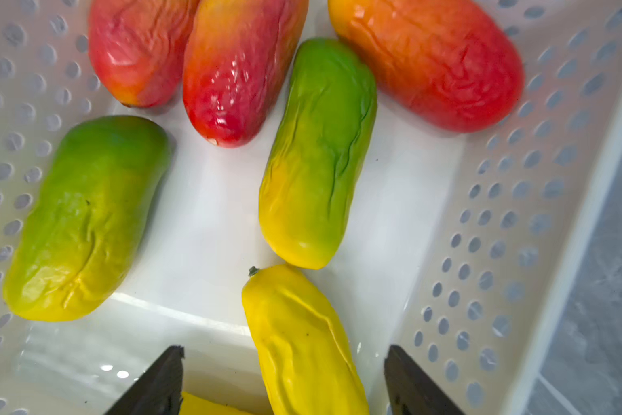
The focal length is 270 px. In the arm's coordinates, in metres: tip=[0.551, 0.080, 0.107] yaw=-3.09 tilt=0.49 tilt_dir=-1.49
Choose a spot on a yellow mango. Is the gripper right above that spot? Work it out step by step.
Yellow mango: at (307, 358)
Spot straight below the gripper: (288, 306)
Error right in the picture ≈ 0.011 m
Error up in the picture ≈ -0.026 m
Picture right, in the arm's axes = (cos(yaw), sin(yaw)) = (cos(-3.09), sin(-3.09)) = (-0.999, -0.052)
Picture up, in the arm's axes = (-sin(yaw), cos(yaw)) = (0.052, -0.999)
Move = error right × picture right + error up × picture up = 0.011 × (-0.999, -0.052) + (-0.026) × (0.052, -0.999) = (-0.012, 0.025) m
Goal = tip + move = (0.551, 0.080) + (-0.012, 0.025) = (0.539, 0.105) m
Distance to move = √((-0.012)² + 0.025²) = 0.028 m
Lined up (within 0.02 m)? 0.028 ≥ 0.02, so no
